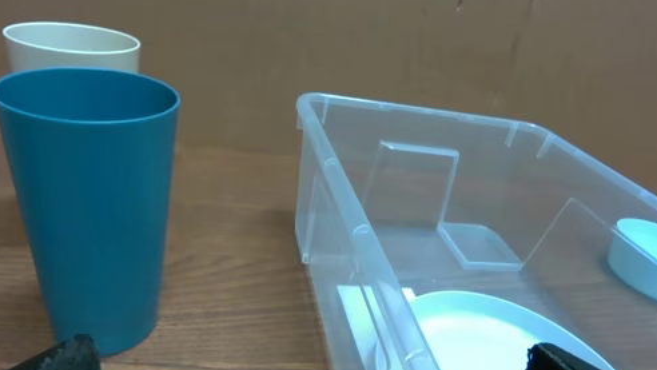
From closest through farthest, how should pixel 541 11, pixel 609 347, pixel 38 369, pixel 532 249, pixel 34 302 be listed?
pixel 38 369
pixel 34 302
pixel 609 347
pixel 532 249
pixel 541 11

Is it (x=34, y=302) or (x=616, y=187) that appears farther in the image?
(x=616, y=187)

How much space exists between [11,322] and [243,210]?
234mm

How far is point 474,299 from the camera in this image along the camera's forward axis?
0.352 metres

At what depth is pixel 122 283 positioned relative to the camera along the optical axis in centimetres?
25.1

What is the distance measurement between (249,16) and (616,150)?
1.995 ft

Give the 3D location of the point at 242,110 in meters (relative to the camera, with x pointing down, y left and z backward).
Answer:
(-0.101, 0.117, -0.590)

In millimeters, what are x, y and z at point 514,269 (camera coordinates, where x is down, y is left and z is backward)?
(90, -199, -464)

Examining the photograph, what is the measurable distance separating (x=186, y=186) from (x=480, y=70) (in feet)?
1.394

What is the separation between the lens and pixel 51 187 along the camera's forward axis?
207mm

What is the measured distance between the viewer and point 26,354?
0.263 meters

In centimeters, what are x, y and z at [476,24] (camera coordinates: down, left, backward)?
(-21.1, -19.4, -58.6)

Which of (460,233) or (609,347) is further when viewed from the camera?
(460,233)

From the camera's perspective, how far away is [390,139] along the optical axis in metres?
0.453

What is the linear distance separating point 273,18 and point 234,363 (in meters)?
0.414

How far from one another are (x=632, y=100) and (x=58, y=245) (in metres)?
0.771

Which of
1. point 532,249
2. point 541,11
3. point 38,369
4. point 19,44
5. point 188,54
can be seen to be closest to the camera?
point 38,369

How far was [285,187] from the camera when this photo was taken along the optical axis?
0.533 metres

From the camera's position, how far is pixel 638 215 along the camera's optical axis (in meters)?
0.348

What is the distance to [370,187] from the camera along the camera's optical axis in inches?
18.58

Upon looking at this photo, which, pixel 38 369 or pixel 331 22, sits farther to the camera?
pixel 331 22

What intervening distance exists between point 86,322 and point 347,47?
1.465ft

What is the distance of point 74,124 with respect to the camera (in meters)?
0.192
